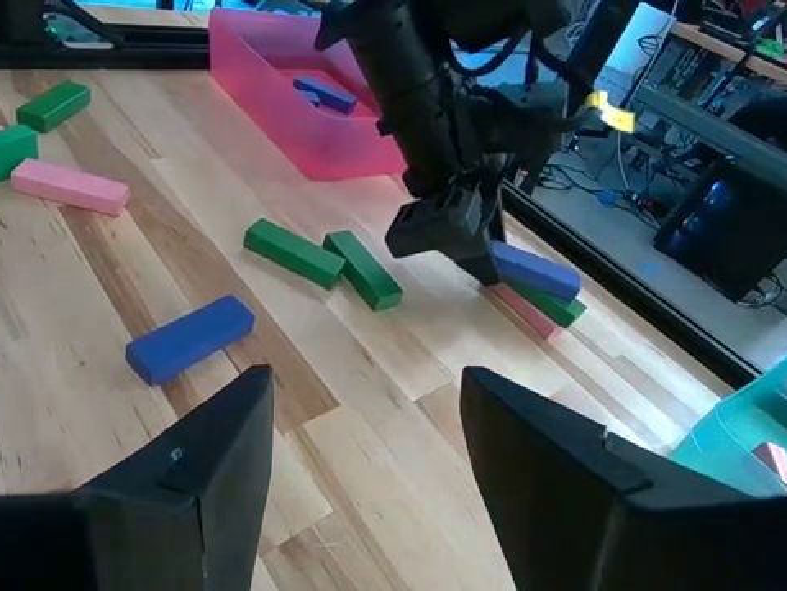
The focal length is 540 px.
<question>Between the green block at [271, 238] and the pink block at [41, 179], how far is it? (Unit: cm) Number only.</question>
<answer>16.5</answer>
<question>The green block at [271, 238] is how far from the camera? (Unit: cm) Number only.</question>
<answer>39.1</answer>
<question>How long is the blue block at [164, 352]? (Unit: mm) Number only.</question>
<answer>76</answer>
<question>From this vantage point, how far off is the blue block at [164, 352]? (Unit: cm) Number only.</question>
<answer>29.1</answer>
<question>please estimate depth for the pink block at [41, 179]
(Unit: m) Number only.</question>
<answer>0.371</answer>
